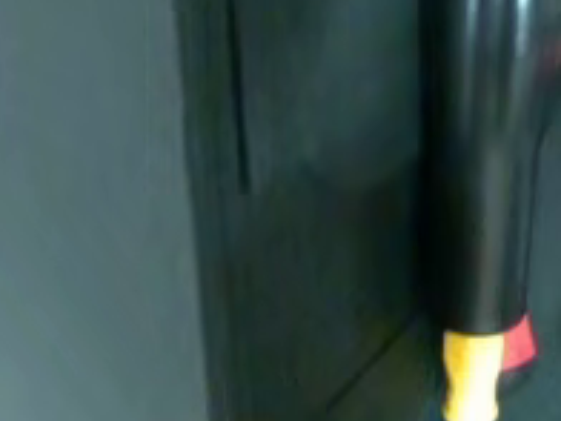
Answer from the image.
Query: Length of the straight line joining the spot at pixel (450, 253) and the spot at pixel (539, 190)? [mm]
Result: 31
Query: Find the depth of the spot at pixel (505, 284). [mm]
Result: 160
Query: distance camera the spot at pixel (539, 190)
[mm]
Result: 177
